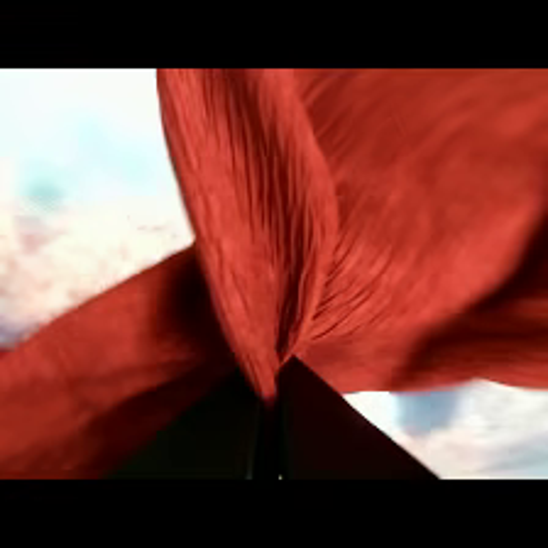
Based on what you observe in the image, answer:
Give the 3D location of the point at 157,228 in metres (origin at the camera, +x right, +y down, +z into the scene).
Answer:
(-0.028, -0.016, 0.170)

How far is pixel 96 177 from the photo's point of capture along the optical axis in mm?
161

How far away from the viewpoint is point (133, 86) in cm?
15.2

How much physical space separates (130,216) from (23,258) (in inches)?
1.31

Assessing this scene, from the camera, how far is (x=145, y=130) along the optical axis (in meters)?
0.158

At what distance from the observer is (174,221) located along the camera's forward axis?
0.170 m

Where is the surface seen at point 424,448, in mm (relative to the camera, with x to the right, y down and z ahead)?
(67, 65, 231)

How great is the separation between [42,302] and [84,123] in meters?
0.055

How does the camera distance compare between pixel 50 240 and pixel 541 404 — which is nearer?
pixel 50 240

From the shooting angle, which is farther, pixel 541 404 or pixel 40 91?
pixel 541 404

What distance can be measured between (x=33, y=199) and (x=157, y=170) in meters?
0.035

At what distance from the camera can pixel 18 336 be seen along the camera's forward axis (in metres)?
0.179

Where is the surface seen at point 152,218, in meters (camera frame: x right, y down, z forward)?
(-0.029, -0.018, 0.168)

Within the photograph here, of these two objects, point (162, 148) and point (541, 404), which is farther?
point (541, 404)

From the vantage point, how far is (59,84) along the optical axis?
5.88 inches

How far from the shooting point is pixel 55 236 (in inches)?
6.56

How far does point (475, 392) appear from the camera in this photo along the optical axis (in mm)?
222

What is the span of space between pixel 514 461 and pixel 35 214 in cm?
20.8

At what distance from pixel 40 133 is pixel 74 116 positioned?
0.40 inches

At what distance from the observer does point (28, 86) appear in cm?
14.8
